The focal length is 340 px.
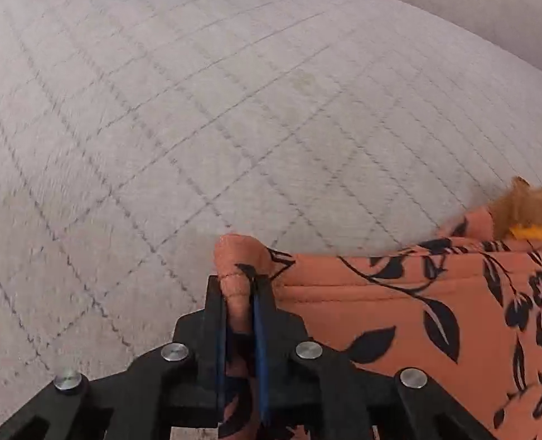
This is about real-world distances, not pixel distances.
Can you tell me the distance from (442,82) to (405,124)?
10.0 centimetres

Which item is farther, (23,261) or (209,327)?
(23,261)

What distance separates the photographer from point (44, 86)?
0.16 metres

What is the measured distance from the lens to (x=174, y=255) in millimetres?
144

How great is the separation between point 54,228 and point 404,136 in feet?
0.73

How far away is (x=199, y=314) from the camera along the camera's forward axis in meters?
0.10

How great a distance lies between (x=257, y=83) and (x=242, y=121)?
1.43 inches

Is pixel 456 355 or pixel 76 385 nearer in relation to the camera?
pixel 76 385

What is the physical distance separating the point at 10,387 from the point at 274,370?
111 millimetres

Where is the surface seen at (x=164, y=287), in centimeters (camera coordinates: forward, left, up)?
(13.7, 4.4, -2.9)

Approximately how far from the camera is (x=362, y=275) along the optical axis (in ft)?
0.47

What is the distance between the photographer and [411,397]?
0.07 metres

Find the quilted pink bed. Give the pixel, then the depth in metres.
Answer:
[77, 126], 0.156 metres

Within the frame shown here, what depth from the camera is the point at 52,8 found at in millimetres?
189

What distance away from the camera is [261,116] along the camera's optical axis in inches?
7.70

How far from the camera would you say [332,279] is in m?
0.14

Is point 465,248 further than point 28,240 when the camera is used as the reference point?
Yes

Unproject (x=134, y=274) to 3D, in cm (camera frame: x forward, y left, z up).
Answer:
(13.5, 5.7, -2.4)
